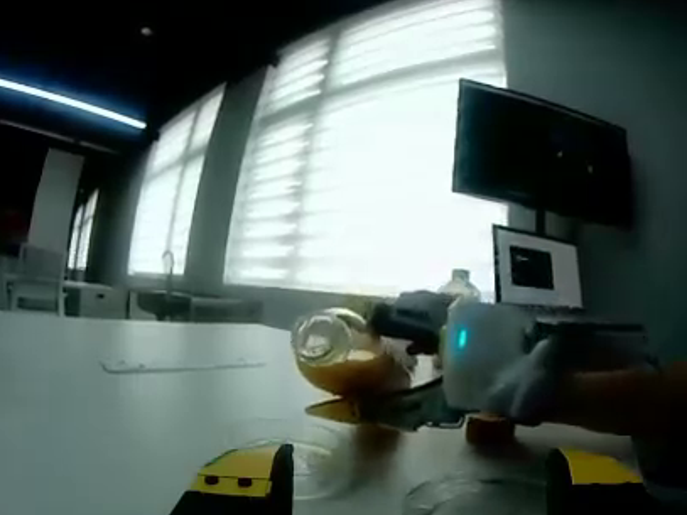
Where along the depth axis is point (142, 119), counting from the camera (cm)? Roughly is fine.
361 centimeters
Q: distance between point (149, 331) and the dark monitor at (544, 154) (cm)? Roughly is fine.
120 centimeters
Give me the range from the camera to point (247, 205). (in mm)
2350 millimeters
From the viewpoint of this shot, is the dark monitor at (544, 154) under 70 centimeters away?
nope
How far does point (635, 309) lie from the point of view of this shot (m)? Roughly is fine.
0.88 meters
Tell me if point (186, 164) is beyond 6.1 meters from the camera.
nope
